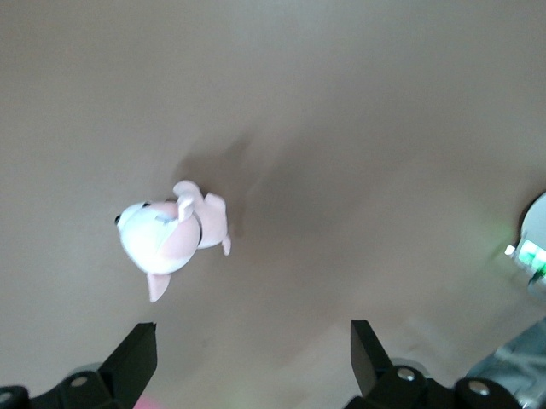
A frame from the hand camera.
Counting only the direction the gripper points, the pink toy near (162, 233) is ahead of the jaw tips by 11 in.
With respect to the gripper tips, the lateral displacement of the pink toy near (162, 233) is 5 in left.
